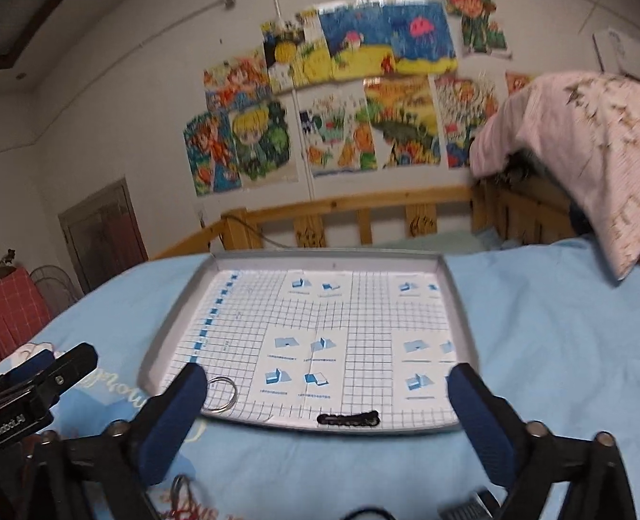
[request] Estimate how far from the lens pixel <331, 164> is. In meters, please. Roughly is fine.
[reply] 1.14 meters
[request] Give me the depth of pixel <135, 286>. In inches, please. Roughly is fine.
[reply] 18 inches
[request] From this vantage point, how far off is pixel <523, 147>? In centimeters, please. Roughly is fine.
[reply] 54 centimeters
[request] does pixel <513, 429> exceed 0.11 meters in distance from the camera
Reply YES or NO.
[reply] NO
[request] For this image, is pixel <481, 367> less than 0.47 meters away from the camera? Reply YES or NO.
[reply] YES
